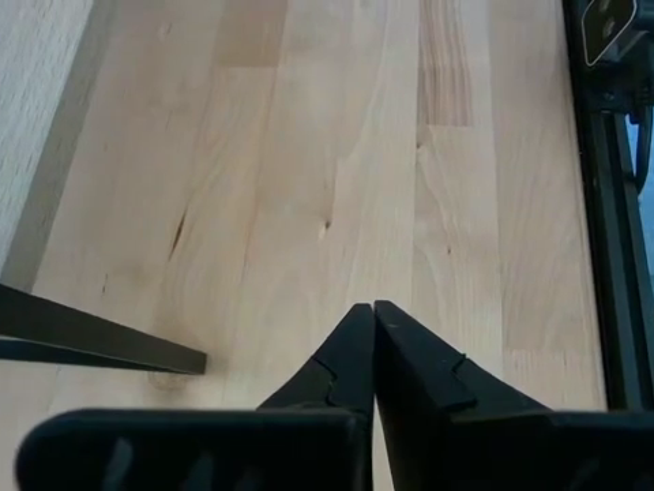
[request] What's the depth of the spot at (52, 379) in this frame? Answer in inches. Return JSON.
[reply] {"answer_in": 9.1}
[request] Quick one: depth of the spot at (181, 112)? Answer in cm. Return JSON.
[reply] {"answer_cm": 29.1}
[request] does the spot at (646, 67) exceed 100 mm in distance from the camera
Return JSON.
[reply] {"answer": true}
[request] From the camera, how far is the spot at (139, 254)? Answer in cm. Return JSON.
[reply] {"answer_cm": 25.6}
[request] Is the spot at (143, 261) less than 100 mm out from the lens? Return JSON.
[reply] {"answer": false}
